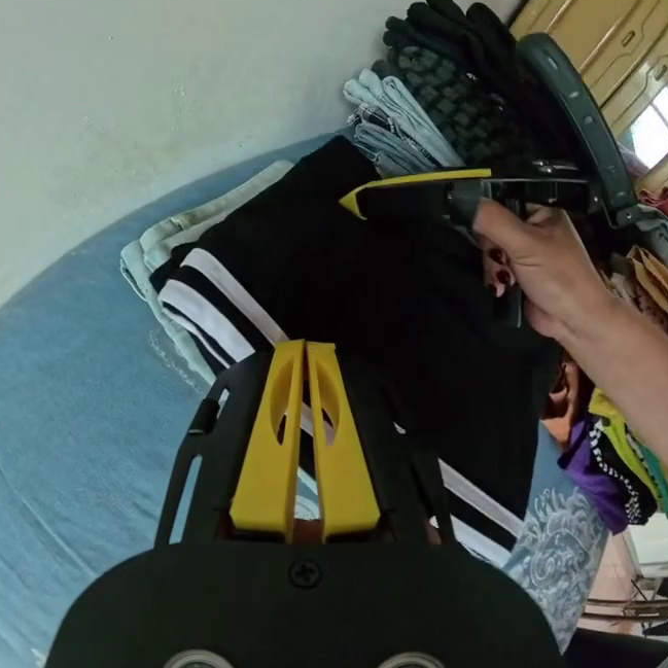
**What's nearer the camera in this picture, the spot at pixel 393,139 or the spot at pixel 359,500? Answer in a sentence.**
The spot at pixel 359,500 is the nearer one.

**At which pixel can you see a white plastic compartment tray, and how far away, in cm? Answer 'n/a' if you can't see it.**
n/a

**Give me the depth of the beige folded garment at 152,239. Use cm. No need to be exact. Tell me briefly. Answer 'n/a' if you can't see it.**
About 26 centimetres.

